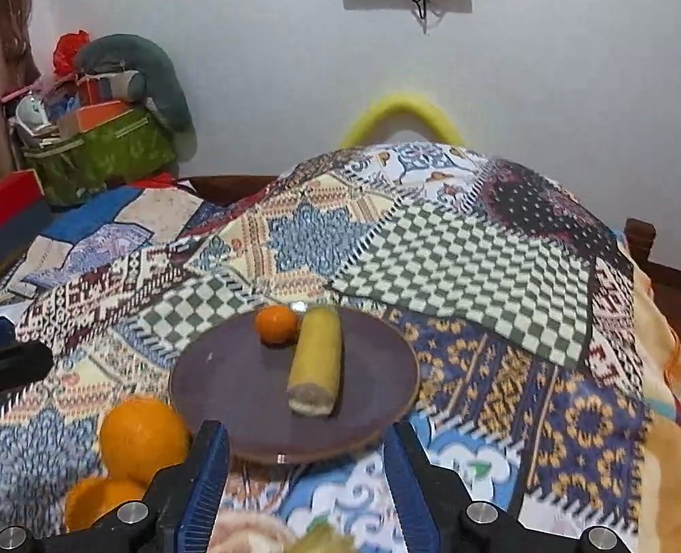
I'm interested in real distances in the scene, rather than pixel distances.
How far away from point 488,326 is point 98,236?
0.922 meters

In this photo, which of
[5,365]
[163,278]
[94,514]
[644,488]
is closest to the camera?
[5,365]

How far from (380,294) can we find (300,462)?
22.0 cm

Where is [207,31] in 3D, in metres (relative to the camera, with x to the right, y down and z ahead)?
(-0.480, -0.970, 1.371)

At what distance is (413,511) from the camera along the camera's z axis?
8.5 cm

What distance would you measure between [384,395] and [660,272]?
1.604 meters

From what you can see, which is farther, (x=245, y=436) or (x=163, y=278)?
(x=163, y=278)

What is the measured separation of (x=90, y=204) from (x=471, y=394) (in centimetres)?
107.2

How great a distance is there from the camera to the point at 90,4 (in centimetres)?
137.3

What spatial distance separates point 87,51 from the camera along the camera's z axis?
4.502ft

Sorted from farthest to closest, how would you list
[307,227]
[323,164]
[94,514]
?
[323,164] > [307,227] > [94,514]

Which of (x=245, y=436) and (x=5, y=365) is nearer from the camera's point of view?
(x=5, y=365)

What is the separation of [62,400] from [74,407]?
1.6 centimetres

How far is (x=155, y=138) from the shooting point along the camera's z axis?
158.2 cm

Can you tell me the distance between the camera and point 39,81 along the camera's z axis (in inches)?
57.32

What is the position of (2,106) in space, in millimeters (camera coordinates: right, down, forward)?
(-1470, -843, 1315)

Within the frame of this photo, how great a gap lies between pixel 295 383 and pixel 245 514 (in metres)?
0.097

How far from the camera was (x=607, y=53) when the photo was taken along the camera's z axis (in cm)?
98.6

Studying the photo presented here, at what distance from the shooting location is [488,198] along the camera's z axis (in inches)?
21.60

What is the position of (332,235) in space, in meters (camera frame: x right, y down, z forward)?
(-0.009, -0.050, 0.513)

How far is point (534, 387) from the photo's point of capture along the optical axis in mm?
296

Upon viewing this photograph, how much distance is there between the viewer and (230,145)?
1.656 metres

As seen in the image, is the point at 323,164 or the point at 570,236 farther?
the point at 323,164
